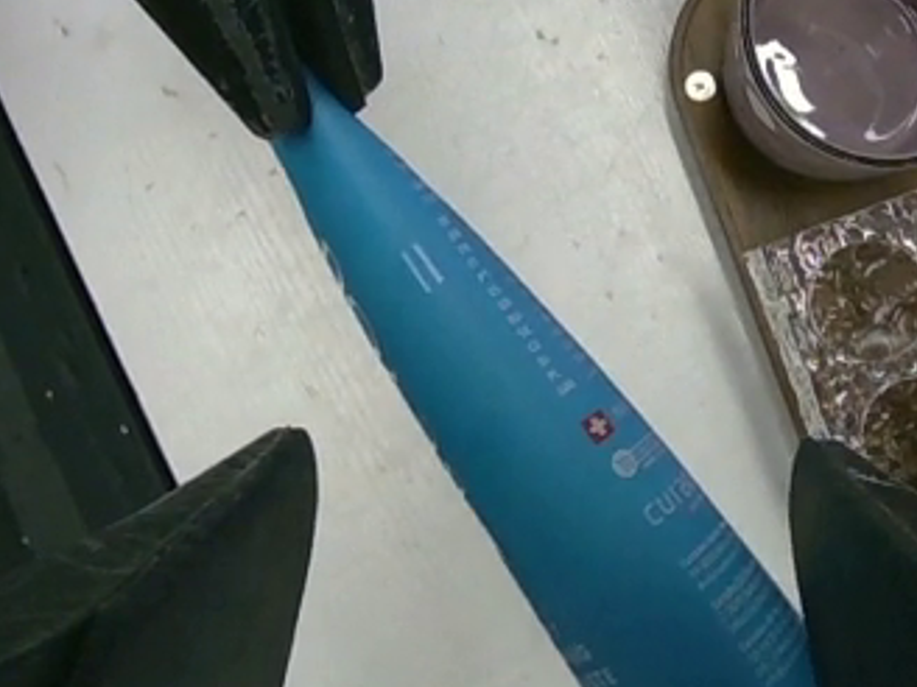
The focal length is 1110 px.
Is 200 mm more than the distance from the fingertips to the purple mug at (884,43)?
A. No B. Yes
A
